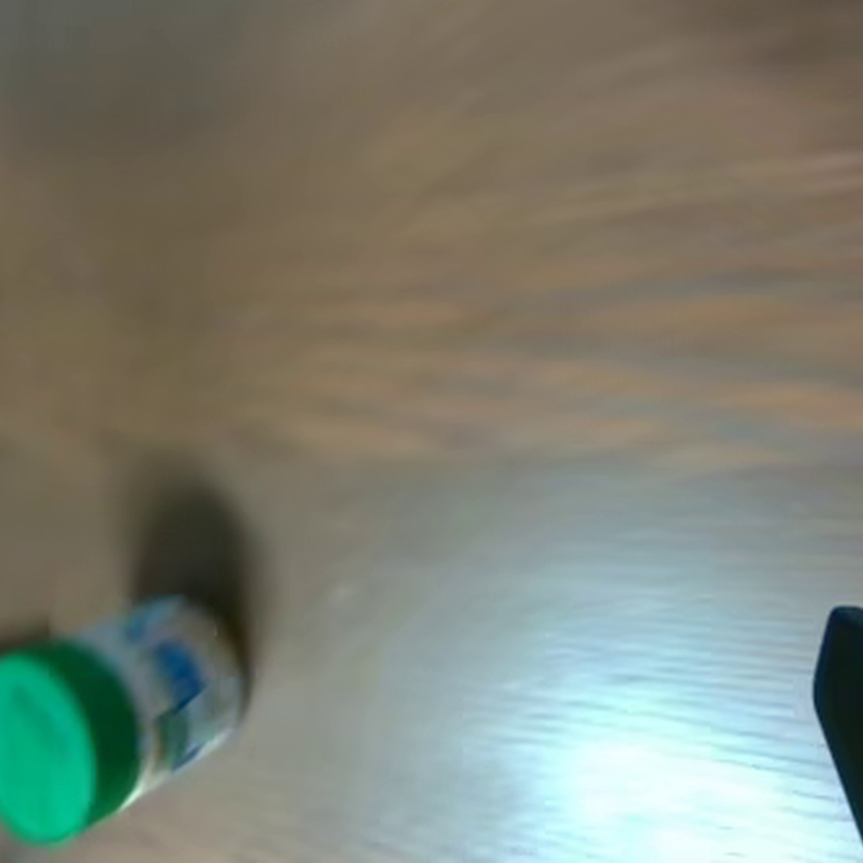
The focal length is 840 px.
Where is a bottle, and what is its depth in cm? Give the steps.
Position in the image: (107, 706)
Endpoints: (77, 637), (136, 800)
Size in the image = sqrt((136 - 77)**2 + (800 - 637)**2) = 173 px
Physical size ~ 6.0 cm
Distance from the camera = focal length * physical size / size in the image = 840 * 6.0 / 173 = 29.1 cm
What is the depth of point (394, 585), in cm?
30.9
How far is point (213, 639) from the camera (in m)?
0.339
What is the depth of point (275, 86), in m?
0.324
